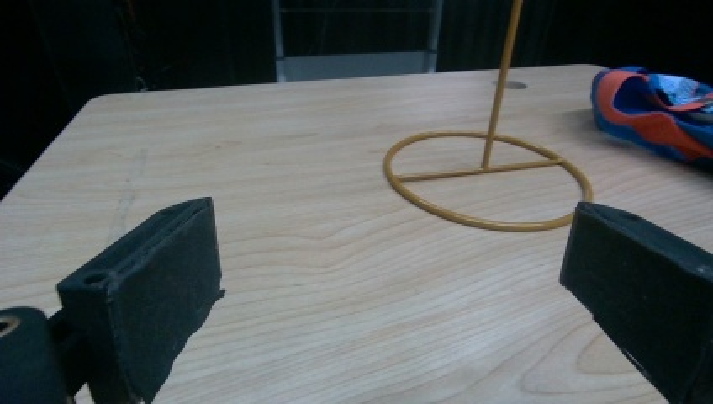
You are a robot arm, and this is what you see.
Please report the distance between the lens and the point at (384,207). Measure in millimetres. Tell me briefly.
250 mm from the camera.
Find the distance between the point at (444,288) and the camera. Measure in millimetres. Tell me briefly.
Roughly 187 mm.
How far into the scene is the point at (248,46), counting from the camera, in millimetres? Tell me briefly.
About 1515 mm from the camera.
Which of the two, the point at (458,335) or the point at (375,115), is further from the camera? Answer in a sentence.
My answer is the point at (375,115).
